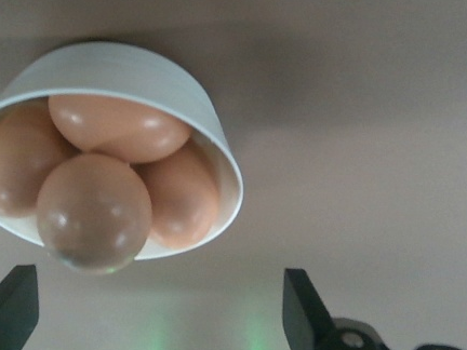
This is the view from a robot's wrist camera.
| gripper-frame up/down to the egg located at (122, 129) | up 5.9 centimeters |
| the egg located at (122, 129) z distance from camera | 15.7 centimeters |
| the egg located at (122, 129) lateral position vs fingertips | left 1.5 centimeters |
